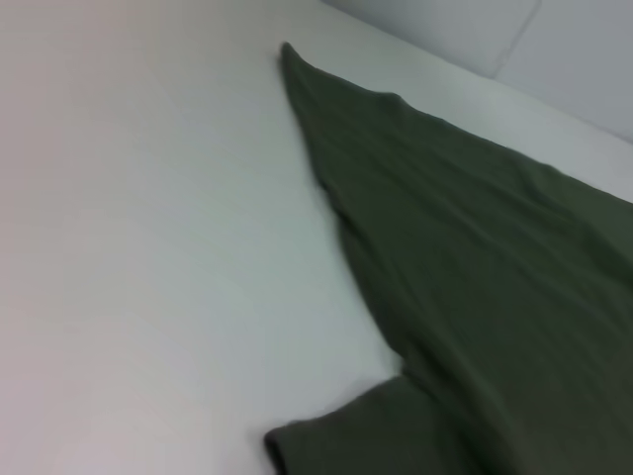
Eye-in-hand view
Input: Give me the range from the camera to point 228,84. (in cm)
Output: The depth is 49.1 cm.
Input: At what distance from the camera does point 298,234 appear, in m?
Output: Estimated at 0.354 m.
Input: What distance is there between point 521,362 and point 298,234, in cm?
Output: Around 14.9 cm.
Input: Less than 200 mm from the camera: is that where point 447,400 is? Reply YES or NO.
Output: NO
